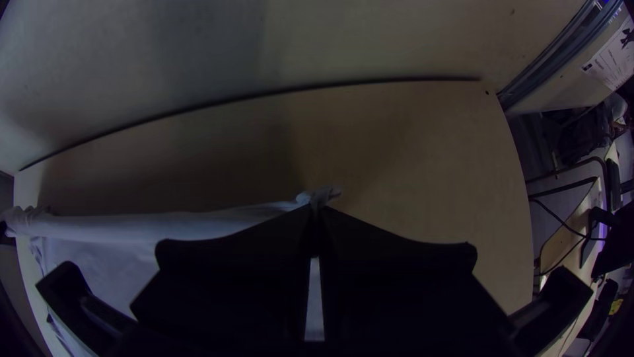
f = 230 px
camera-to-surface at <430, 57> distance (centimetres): 22.1
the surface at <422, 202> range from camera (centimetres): 20.2
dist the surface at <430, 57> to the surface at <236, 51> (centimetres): 20.7
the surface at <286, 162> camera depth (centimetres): 20.9
